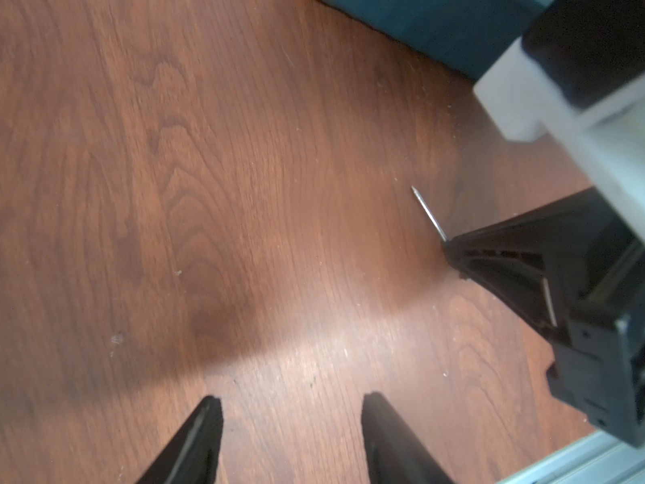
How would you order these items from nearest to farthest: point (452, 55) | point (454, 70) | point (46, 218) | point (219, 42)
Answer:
point (46, 218) < point (219, 42) < point (452, 55) < point (454, 70)

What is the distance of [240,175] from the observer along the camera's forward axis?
15.8 centimetres

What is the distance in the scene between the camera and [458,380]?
0.207 meters

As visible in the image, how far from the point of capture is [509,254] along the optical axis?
0.514 feet

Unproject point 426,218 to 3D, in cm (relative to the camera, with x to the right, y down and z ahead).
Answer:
(7.2, -1.5, 20.0)

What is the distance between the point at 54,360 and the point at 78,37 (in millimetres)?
159

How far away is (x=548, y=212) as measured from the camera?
0.139 meters

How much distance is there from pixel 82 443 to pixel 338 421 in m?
0.143

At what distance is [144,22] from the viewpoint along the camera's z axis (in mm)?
143

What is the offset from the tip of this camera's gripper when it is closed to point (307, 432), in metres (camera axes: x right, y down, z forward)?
(0.000, 0.060, 0.075)

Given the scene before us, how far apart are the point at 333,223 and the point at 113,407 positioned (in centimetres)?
15.7

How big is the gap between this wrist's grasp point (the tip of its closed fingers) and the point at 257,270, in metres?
0.081

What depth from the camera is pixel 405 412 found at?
0.193 m

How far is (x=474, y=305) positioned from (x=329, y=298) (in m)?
0.114

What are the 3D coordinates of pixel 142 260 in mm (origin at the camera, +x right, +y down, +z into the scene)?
(-99, 10, 139)

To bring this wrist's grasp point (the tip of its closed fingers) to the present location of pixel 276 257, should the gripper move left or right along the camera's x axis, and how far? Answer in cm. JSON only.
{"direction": "left", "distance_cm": 2.0}

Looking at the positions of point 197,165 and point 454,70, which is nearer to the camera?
point 197,165

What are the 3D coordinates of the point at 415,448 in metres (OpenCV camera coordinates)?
(0.023, 0.048, 0.069)

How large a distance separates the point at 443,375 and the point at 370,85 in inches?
7.74

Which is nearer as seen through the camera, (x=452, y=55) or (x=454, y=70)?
(x=452, y=55)

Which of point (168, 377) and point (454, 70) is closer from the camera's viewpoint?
point (168, 377)

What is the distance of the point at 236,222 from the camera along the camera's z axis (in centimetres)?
15.7

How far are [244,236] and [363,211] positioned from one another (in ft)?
0.262

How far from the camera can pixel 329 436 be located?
0.174 meters

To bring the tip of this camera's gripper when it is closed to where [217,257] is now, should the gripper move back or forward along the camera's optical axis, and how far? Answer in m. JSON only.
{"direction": "forward", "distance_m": 0.058}

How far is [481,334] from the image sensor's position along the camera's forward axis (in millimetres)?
214

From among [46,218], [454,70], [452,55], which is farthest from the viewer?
[454,70]
